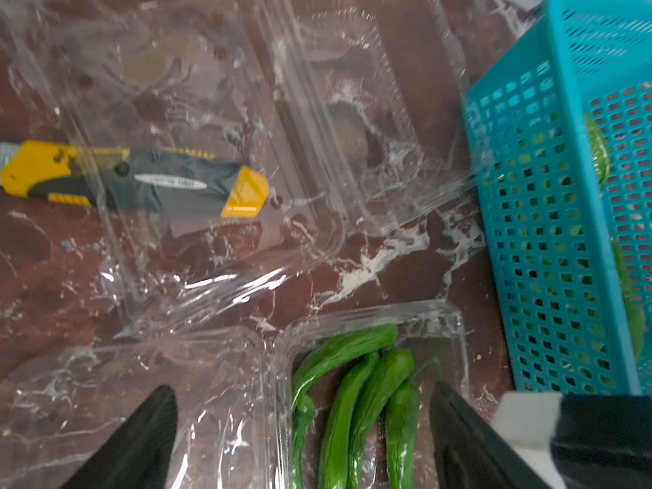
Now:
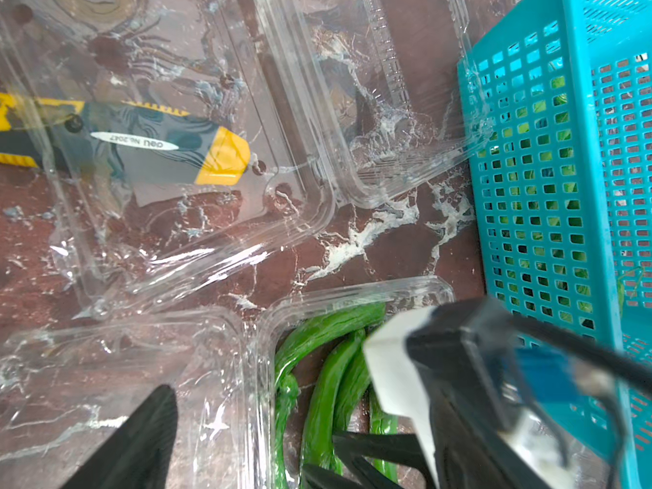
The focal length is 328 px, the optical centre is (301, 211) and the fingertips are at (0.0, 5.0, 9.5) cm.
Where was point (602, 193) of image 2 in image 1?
[604, 219]
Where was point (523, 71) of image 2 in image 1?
[521, 107]
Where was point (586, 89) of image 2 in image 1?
[578, 122]
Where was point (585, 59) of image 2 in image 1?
[575, 96]
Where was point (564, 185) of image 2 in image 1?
[568, 211]
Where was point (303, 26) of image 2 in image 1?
[312, 75]
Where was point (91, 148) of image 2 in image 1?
[133, 188]
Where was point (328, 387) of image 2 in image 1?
[343, 408]
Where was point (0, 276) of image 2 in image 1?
[56, 299]
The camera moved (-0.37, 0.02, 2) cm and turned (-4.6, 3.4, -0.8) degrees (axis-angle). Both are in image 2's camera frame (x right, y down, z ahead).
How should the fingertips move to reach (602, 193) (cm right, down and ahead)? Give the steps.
Same point in image 1: (604, 219)
Lens distortion: small
Without the rotation = (604, 219) rotated by (4.6, -3.4, 0.8) degrees = (570, 197)
Disparity in x = 570 - 602 = -32 px
Pixels from centre = 570 - 301 = 269 px
Depth = (focal length * move right - pixels from centre * move ahead) / disparity = (328 * (-0.37) - 269 * 2) / (-32) = (-121.36 - 538) / (-32) = -659.36 / (-32) = 20.6 cm
Right of the camera = (x - centre x) * depth / focal length = (602 - 301) * 20.6 / 328 = 18.9 cm
Down from the camera = (y - centre y) * depth / focal length = (193 - 211) * 20.6 / 328 = -1.1 cm
Offset = (right, down, depth) - fingertips = (18.9, -1.1, 20.6) - (0.0, 5.0, 9.5) = (18.9, -6.1, 11.1) cm
Between the fingers? no
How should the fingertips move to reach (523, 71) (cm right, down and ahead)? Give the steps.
Same point in image 1: (521, 107)
Lens distortion: small
Without the rotation = (521, 107) rotated by (4.6, -3.4, 0.8) degrees = (501, 85)
Disparity in x = 501 - 523 = -22 px
Pixels from centre = 501 - 301 = 200 px
Depth = (focal length * move right - pixels from centre * move ahead) / disparity = (328 * (-0.37) - 200 * 2) / (-22) = (-121.36 - 400) / (-22) = -521.36 / (-22) = 23.7 cm
Right of the camera ~ 16.1 cm
Down from the camera ~ -9.5 cm
Offset = (right, down, depth) - fingertips = (16.1, -9.5, 23.7) - (0.0, 5.0, 9.5) = (16.1, -14.5, 14.2) cm
Between the fingers? no
